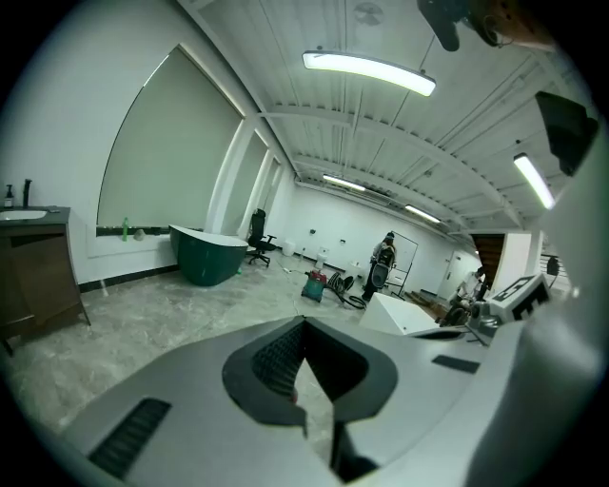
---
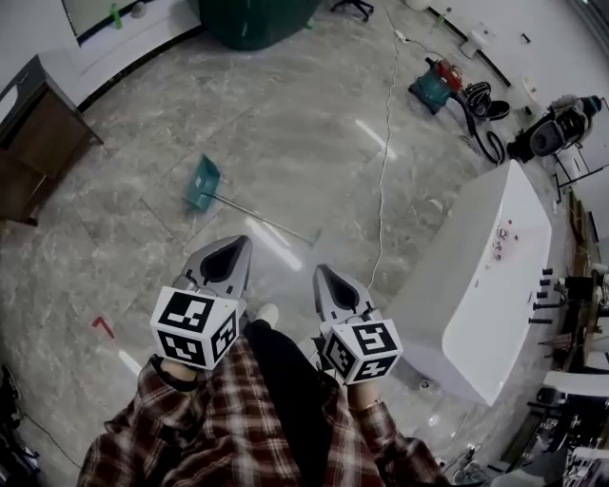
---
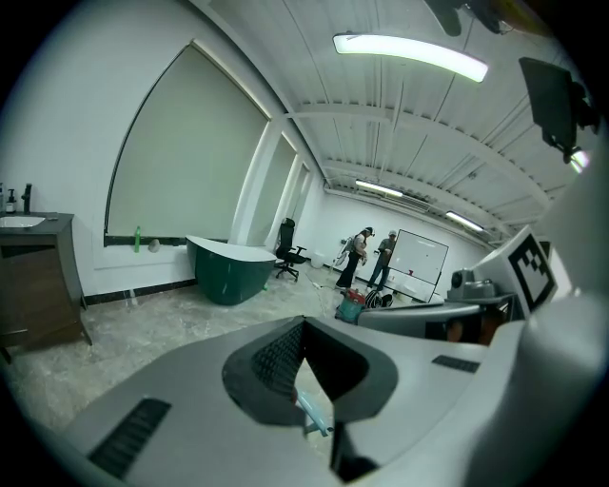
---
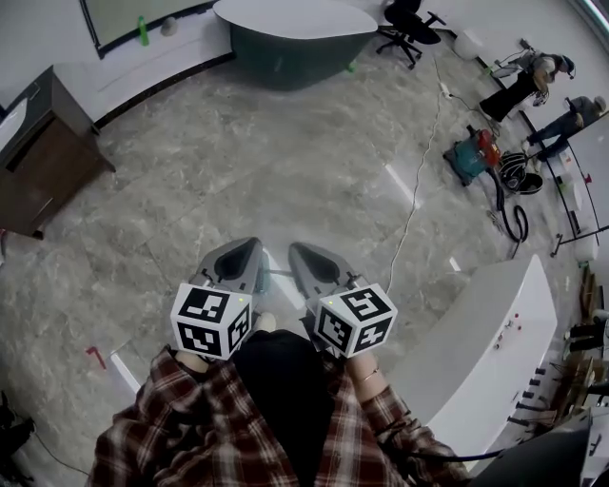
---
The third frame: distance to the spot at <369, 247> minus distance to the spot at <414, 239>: 1.72 metres.
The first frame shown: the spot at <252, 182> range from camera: 2.89 metres.
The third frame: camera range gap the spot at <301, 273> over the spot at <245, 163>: 1.64 metres.
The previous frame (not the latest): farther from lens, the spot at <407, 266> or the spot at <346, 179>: The spot at <346, 179>.
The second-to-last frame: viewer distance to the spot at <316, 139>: 2.57 metres.
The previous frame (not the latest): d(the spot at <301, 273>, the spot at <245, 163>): 2.61 metres.
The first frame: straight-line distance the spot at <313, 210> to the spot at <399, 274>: 3.81 metres.
